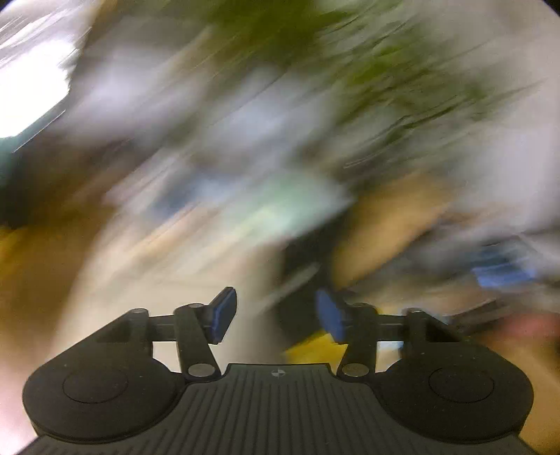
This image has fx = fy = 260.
What depth would a depth sensor at the camera report for the point at <115, 256> in inches? ~12.3 inches
Check whether the distance from the camera to the point at <136, 268> is below 5 inches. no
Is the point at <123, 281> out past 8 inches from the camera? yes
